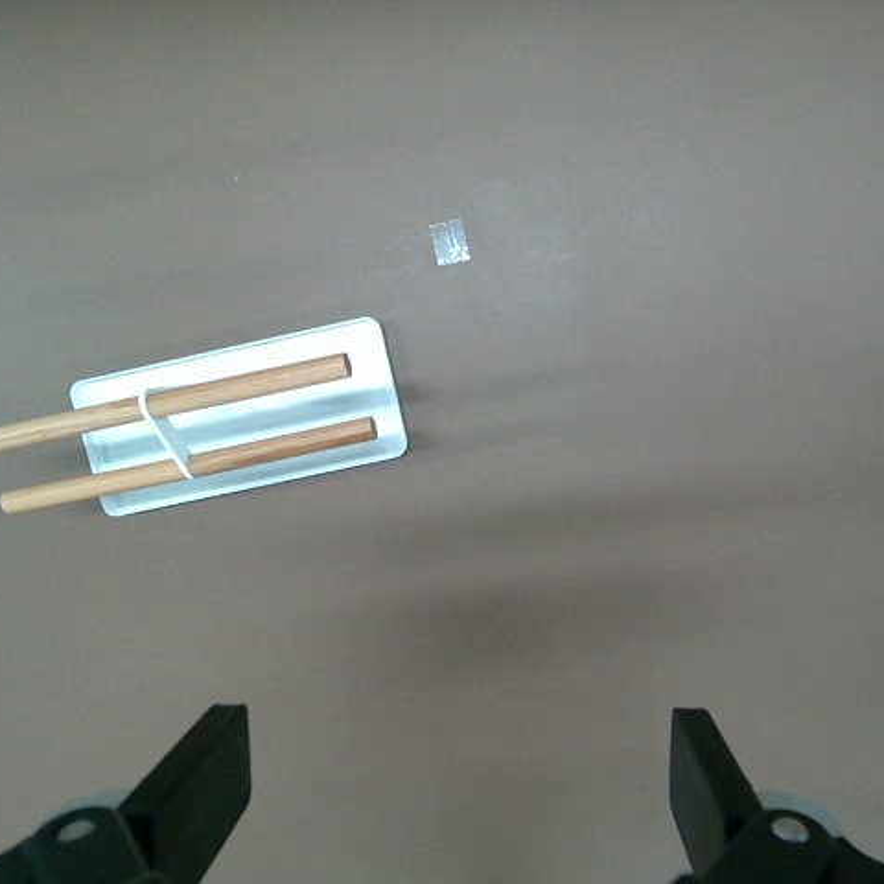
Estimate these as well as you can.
Operator: Quick check: fingertips to the small white tray @ (365, 395), along the approach axis, how far? Reply in plain English.
Robot: Close to 37.7 cm.
Operator: The small white tray @ (365, 395) is on the left or the right of the end effector? Reply in plain English.
Robot: Left.
Operator: The small white tray @ (365, 395): how far above or below the gripper axis, as the wrist camera sees it? Reply in plain English.
Robot: You need 7.1 cm up.
